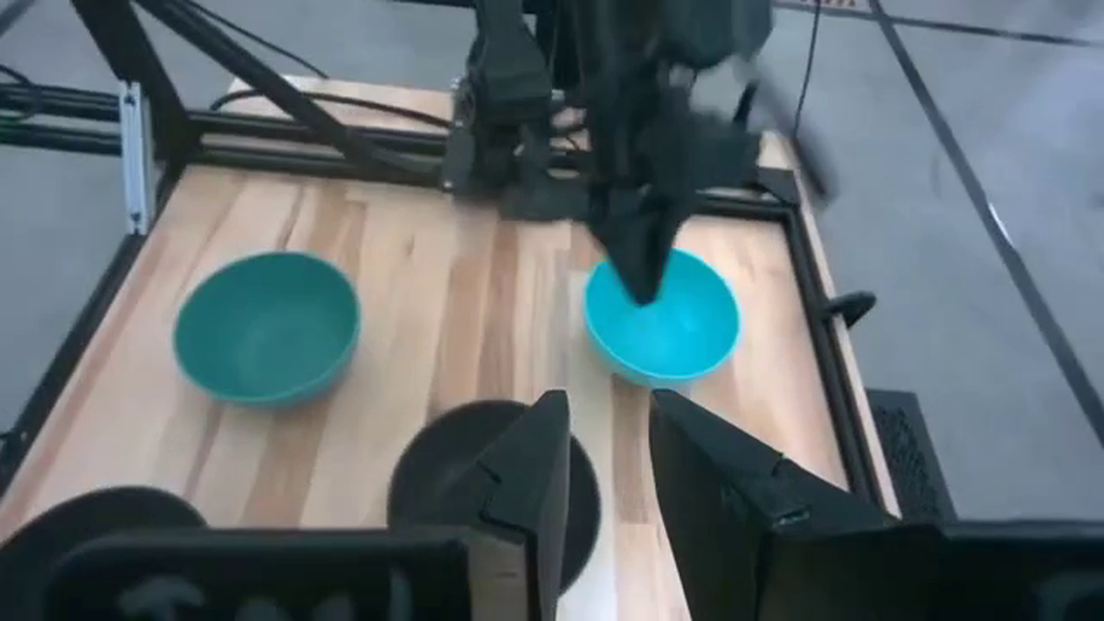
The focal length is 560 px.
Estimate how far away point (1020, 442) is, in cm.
161.9
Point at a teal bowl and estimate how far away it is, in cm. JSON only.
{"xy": [266, 335], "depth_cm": 52.5}
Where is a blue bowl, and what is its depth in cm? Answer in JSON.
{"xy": [664, 342], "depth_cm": 57.3}
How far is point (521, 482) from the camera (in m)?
0.068
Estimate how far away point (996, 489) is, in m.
1.526
